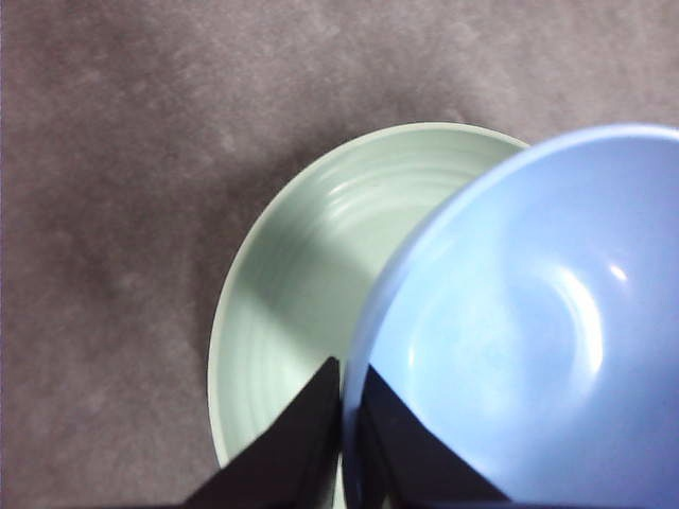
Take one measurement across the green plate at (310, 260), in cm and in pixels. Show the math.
Physical size ~ 14.1 cm
Opposite edges: (208, 396), (441, 123)
Apparent size = sqrt((441 - 208)**2 + (396 - 123)**2) = 359 px
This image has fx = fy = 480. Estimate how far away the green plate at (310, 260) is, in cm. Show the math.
Depth = focal length * physical size / apparent size = 480 * 14.1 / 359 = 18.9 cm
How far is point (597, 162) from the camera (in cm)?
12.9
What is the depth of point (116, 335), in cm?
18.4
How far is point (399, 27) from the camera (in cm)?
23.4
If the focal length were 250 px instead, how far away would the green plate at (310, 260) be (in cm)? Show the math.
Depth = focal length * physical size / apparent size = 250 * 14.1 / 359 = 9.8 cm
